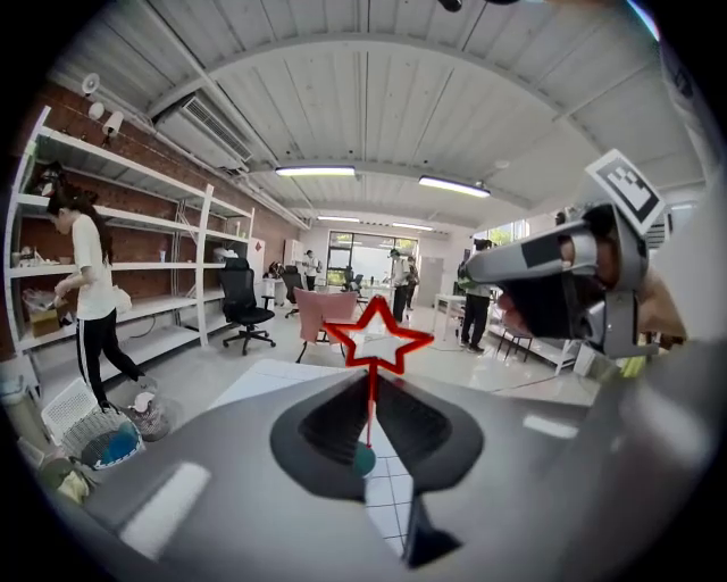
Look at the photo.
[INFO] how much farther the spot at pixel column 353, row 223 is than the spot at pixel column 306, row 351: 2.74 meters.
[INFO] range to the spot at pixel column 417, row 211: 4.24 meters.
[INFO] depth reading for the spot at pixel column 302, row 177: 3.03 meters.
[INFO] range the spot at pixel column 466, row 330 to the spot at pixel column 306, row 351: 2.55 meters.
[INFO] depth to the spot at pixel column 485, row 376: 1.71 meters.
